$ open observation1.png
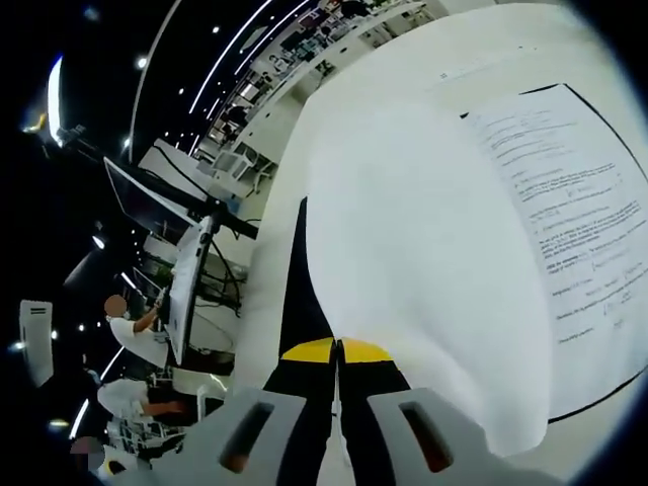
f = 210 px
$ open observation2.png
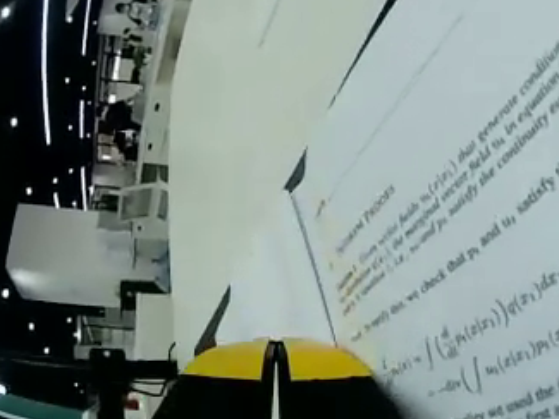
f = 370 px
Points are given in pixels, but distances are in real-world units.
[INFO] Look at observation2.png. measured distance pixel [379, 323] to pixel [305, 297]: 1.7 in
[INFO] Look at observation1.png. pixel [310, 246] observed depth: 11.9 in
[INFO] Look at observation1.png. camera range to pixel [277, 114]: 78.2 in
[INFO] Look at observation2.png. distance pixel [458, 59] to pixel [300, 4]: 5.1 in
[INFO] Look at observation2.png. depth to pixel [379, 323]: 3.6 in
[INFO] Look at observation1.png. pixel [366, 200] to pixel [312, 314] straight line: 6.0 in
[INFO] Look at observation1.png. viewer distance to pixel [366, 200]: 10.1 in
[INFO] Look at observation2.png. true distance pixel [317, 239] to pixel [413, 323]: 2.1 in
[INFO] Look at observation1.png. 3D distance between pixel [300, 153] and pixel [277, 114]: 78.6 in
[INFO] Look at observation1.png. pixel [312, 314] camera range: 9.7 in
